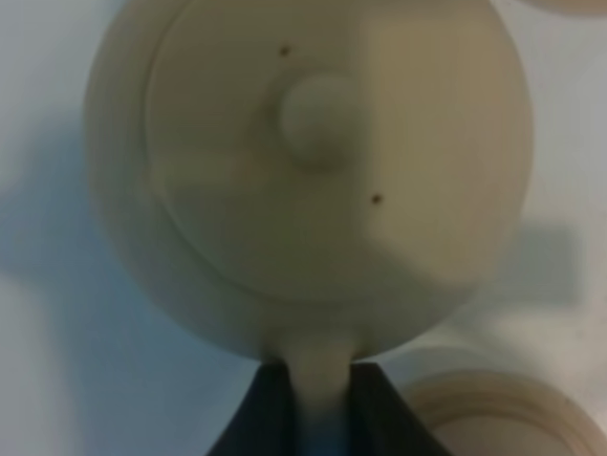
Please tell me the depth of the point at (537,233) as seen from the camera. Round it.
0.18 m.
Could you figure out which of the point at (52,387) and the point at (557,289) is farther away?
The point at (52,387).
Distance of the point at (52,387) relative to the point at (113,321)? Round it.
0.03 m.
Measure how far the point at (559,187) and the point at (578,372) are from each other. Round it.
0.05 m.
